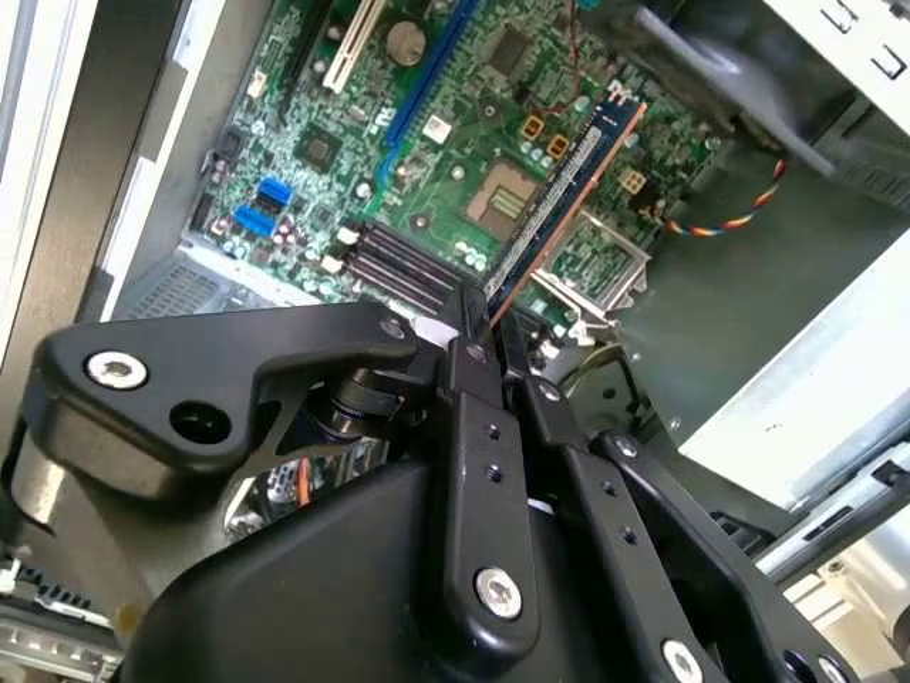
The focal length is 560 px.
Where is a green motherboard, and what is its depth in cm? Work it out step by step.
Position in the image: (509, 96)
Opposite edges: (215, 151), (711, 151)
Size in pixels = 711 - 215 = 496 px
True size ≈ 28.5 cm
Depth = focal length · true size / size in pixels = 560 · 28.5 / 496 = 32.2 cm
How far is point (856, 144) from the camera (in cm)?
19.2
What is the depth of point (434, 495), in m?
0.08
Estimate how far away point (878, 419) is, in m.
0.24
